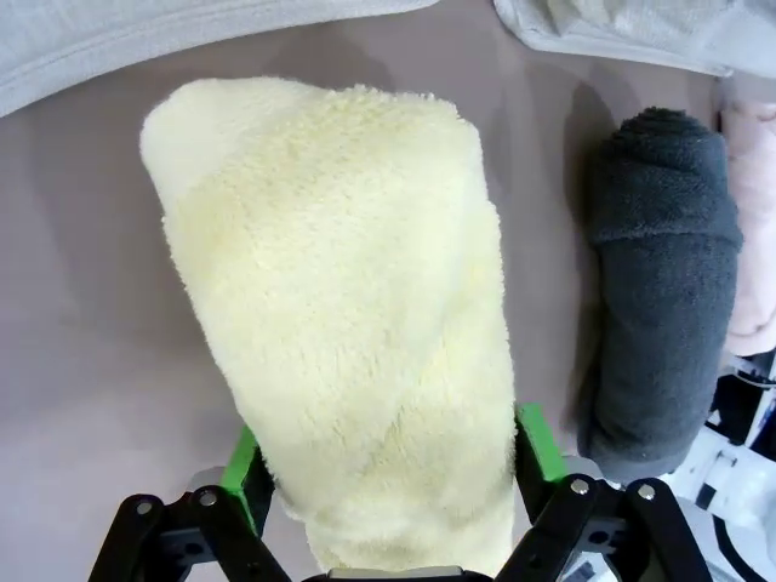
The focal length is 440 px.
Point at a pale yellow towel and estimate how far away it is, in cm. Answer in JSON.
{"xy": [352, 315], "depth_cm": 8.6}
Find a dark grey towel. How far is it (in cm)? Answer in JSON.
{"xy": [661, 303], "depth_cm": 17.3}
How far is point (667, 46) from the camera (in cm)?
14.2
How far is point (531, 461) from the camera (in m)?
0.11
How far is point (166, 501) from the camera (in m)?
0.14
